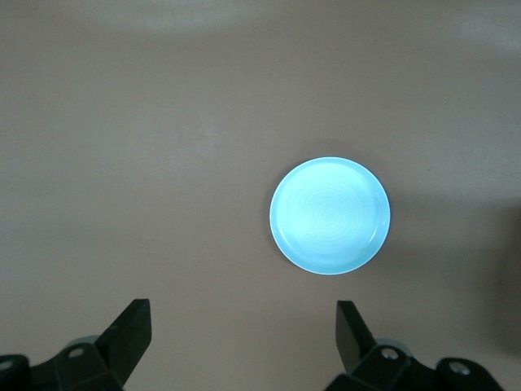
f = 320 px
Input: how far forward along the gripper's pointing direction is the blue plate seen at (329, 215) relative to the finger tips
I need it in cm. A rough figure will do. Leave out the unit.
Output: 34
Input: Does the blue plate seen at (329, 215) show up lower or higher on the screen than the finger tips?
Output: higher
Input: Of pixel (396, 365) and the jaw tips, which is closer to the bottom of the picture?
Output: pixel (396, 365)
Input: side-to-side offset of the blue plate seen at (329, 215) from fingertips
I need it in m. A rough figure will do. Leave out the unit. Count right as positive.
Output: 0.12
